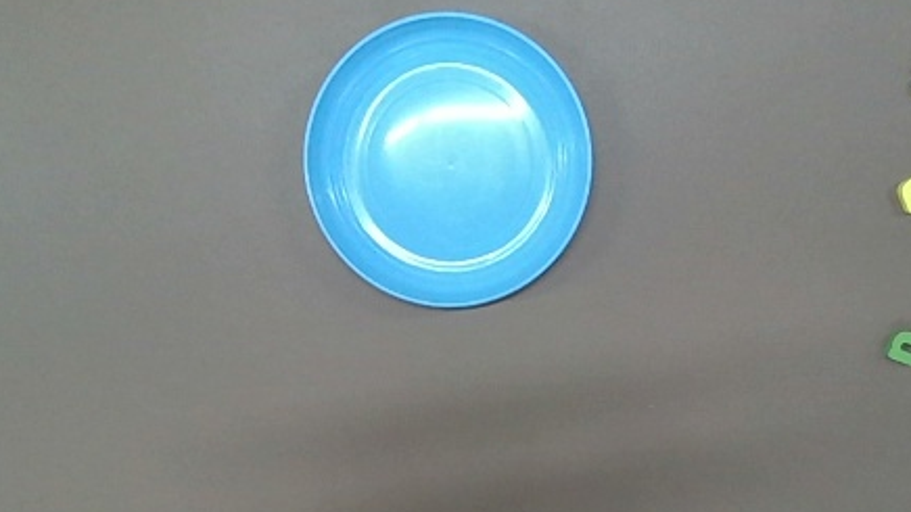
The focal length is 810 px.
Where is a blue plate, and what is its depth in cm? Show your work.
Pixel: (450, 141)
Edges: (448, 13), (448, 306)
Size in pixels = 306 − 13 = 293 px
Real size ≈ 19.7 cm
Depth = focal length × real size / size in pixels = 810 × 19.7 / 293 = 54.5 cm
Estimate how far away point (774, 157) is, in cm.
57.5
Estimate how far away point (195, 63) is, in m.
0.563
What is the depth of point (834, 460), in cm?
61.6
